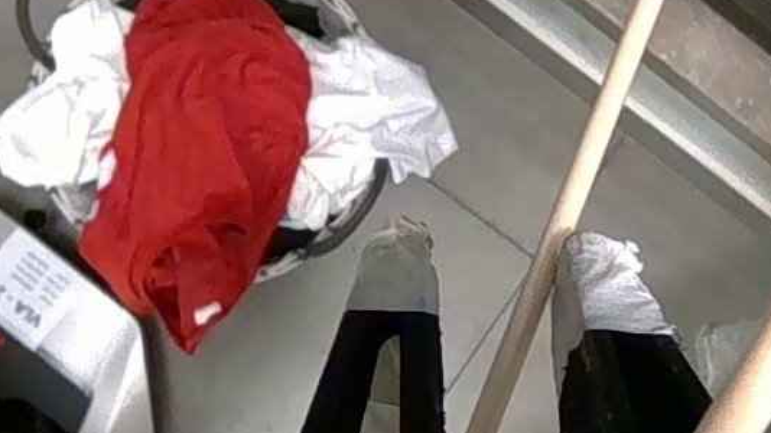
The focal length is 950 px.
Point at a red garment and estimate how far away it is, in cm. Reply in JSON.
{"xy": [210, 143], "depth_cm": 98.6}
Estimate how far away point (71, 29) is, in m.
1.026
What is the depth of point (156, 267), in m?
1.040
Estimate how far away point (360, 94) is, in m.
1.042
